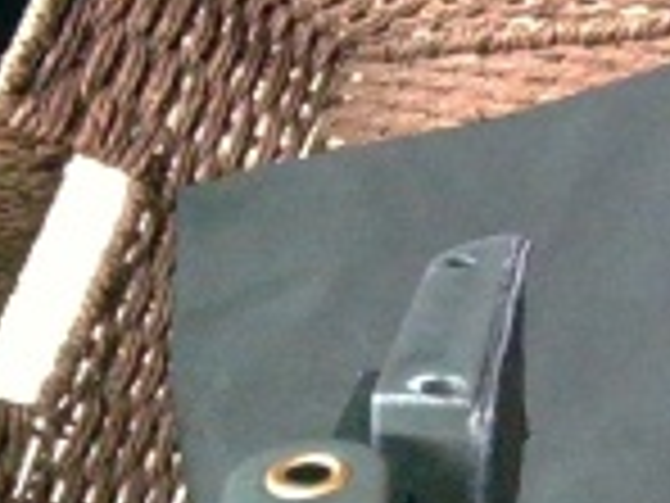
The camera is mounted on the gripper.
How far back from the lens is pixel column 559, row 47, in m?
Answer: 0.330 metres
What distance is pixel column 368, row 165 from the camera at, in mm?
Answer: 264 millimetres
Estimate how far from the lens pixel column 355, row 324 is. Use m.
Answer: 0.251 metres
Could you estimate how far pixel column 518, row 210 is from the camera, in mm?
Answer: 245 millimetres
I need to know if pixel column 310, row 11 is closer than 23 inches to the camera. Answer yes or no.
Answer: yes
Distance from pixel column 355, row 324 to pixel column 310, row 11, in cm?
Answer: 17.1 centimetres
